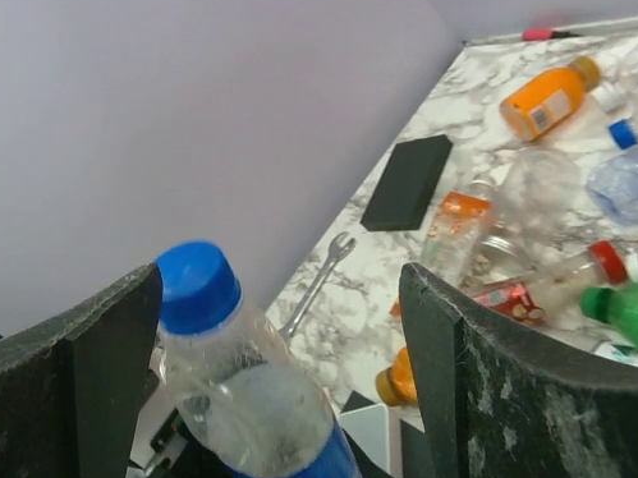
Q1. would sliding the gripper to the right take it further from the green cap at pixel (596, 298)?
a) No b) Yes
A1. a

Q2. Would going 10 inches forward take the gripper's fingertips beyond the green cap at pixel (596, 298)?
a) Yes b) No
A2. a

